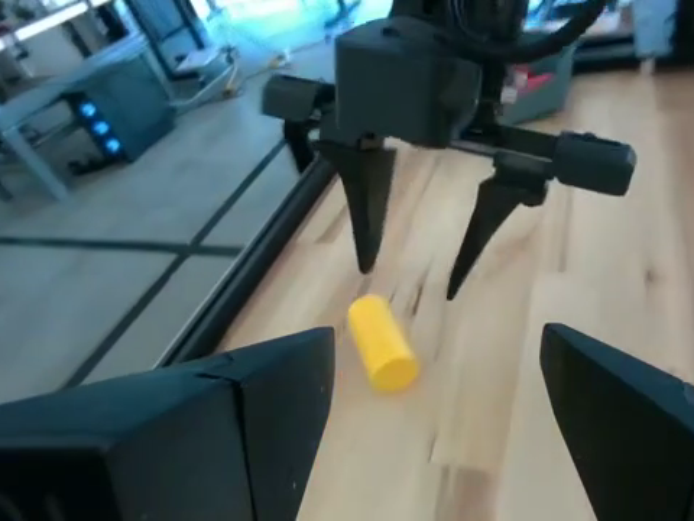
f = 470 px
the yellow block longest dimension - 69 millimeters
